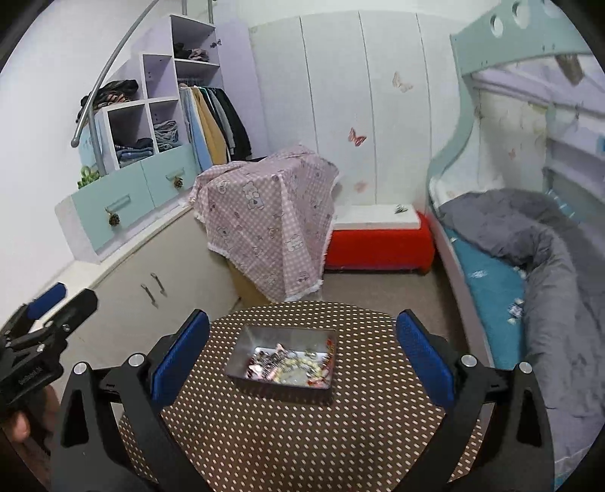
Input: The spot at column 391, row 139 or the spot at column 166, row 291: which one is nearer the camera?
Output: the spot at column 166, row 291
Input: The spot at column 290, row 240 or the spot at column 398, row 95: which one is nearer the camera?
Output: the spot at column 290, row 240
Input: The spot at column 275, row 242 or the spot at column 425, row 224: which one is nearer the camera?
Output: the spot at column 275, row 242
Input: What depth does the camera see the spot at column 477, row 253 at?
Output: That's 87.4 centimetres.
